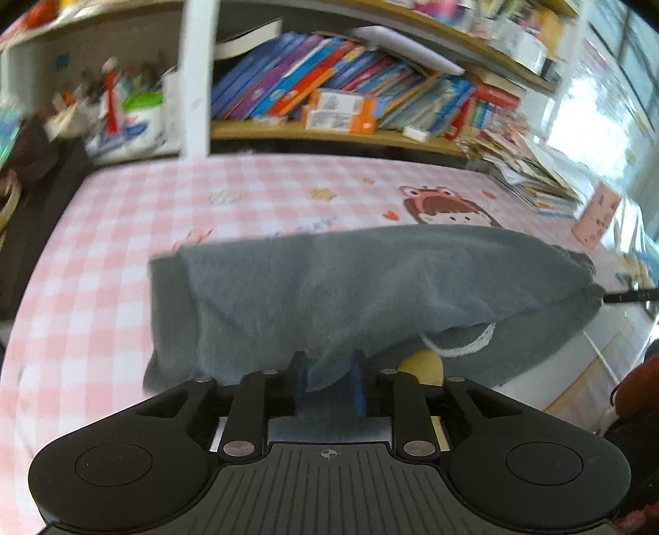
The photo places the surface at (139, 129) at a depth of 42 cm.
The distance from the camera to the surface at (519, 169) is 58 cm.
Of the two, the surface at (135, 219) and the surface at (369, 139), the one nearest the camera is the surface at (135, 219).
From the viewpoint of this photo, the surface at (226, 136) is 48 cm away.
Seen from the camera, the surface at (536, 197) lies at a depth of 59 cm.
